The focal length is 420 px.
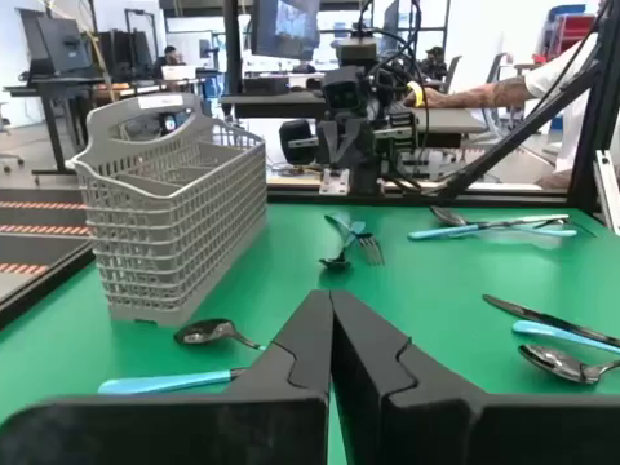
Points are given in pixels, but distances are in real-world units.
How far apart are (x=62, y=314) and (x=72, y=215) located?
10.666ft

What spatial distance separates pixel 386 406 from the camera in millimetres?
62

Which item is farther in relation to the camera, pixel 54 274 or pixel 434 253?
pixel 434 253

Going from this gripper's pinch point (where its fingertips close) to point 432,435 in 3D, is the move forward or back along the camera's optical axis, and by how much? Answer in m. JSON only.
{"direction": "back", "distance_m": 0.062}

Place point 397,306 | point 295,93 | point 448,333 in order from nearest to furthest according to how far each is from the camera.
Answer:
point 448,333 < point 397,306 < point 295,93

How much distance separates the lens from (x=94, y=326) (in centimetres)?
41.1

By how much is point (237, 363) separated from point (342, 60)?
43.5cm

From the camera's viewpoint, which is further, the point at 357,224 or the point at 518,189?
the point at 518,189

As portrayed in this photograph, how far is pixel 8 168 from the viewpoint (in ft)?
14.252

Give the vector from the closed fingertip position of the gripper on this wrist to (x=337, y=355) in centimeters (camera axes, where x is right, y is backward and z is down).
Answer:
(-0.1, 2.3, 0.5)

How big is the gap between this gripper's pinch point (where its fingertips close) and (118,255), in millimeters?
337

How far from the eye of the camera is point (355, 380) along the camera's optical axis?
78 millimetres

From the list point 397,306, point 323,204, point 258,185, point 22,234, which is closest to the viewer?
point 397,306

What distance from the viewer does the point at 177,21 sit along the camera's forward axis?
480.2cm

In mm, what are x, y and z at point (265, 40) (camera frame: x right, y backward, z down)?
(-125, -1165, -535)

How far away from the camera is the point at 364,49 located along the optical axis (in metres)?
0.578

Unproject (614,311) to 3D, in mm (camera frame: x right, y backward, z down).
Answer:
(307, -428, 80)

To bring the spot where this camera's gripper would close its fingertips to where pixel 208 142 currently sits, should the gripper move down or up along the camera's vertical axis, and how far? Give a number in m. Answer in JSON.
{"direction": "up", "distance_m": 0.150}

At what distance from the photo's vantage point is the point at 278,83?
1.316 metres

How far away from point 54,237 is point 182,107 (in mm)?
2810

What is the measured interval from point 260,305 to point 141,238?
14.2 cm

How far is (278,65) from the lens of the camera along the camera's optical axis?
142.3 cm

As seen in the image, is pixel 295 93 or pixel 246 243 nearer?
pixel 246 243

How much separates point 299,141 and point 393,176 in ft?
0.805

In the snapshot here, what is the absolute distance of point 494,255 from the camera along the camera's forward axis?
0.554 meters

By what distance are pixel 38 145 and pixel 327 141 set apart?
5498mm

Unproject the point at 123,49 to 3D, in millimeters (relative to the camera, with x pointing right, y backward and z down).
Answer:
(-1927, -4247, -1886)
